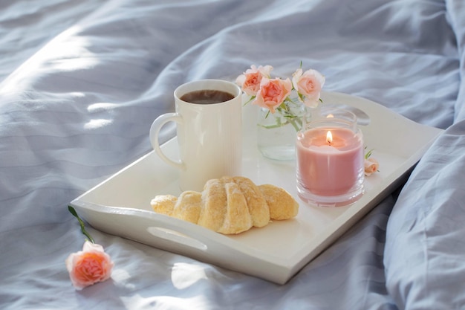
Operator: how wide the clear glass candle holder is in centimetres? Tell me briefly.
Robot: 7.7 centimeters wide.
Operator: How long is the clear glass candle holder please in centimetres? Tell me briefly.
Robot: That's around 11.2 centimeters.
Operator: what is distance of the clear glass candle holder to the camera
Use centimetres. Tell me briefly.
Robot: It's roughly 120.7 centimeters from the lens.
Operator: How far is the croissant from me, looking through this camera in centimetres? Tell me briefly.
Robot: Roughly 114.9 centimeters.
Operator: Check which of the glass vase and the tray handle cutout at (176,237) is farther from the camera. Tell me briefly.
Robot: The glass vase is further.
